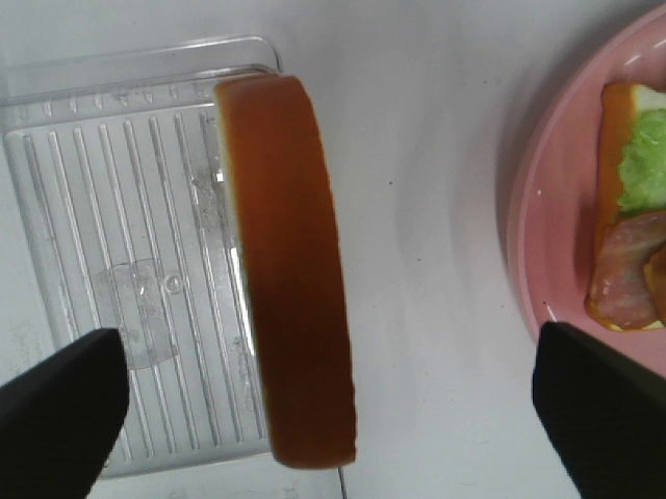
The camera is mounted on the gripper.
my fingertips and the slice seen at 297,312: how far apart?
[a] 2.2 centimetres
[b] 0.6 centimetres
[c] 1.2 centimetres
[a]
